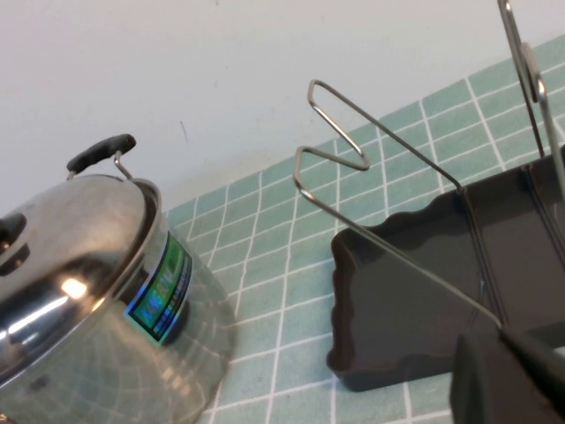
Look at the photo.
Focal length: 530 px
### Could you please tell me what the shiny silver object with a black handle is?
A metal cooking pot

### please estimate depth for the spot at (x=440, y=68)
I need it in cm. A rough figure will do. Return JSON.
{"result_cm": 57}

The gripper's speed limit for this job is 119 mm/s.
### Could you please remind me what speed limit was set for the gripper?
119 mm/s

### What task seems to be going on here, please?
The gripper seems to be working at a wire rack with a dark tray, perhaps to place or pick up dishes.

### 50 centimeters — is the spot at (x=491, y=285) closer than that to the camera? Return JSON.
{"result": true}

### Quick one: depth of the rack at (x=416, y=299) in cm? A rough figure will do. Return JSON.
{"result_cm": 39}

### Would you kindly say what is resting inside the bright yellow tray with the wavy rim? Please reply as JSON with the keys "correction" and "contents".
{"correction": "The tray with the wavy rim is dark brown or black, not bright yellow.", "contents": "No dishes are visible in it, only bent metal wires over it."}

